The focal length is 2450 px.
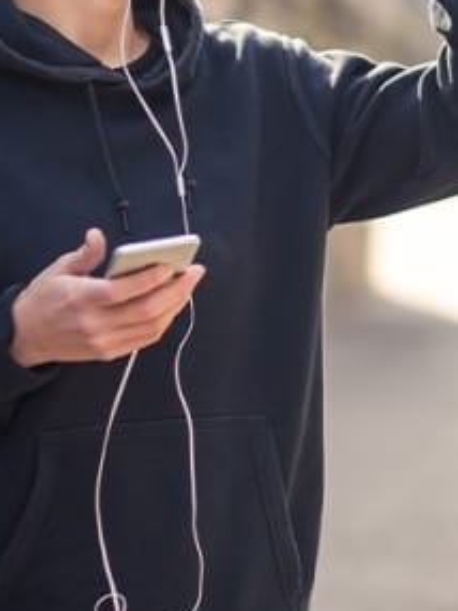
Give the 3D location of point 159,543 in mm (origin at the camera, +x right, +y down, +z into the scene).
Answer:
(-74, 252, 2596)

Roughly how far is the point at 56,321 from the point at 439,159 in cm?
61

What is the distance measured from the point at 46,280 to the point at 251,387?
0.39m

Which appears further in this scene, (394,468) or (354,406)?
(354,406)

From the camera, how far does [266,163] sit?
276cm

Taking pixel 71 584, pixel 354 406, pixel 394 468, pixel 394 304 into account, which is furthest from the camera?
pixel 394 304

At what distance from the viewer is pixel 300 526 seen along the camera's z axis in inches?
108

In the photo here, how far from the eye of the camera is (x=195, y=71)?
9.11ft

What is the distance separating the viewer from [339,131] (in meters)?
2.83

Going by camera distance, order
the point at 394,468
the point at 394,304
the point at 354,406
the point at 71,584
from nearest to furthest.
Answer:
the point at 71,584 → the point at 394,468 → the point at 354,406 → the point at 394,304

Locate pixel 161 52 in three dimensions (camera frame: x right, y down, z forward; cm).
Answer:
(-8, -29, 280)

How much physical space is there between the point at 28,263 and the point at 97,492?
25cm

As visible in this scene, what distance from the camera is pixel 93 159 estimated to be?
266 cm

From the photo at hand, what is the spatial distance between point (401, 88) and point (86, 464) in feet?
1.92

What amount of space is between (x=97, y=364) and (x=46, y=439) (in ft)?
0.31

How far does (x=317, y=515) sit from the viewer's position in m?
2.76

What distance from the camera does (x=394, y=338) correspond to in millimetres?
16826

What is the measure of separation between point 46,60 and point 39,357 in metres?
0.43

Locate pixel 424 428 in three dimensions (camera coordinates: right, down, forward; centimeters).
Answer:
(99, 62, 1244)

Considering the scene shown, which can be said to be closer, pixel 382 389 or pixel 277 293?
pixel 277 293

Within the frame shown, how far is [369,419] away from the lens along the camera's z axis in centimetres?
1281

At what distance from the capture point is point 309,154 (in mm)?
2781

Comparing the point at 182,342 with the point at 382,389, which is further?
the point at 382,389
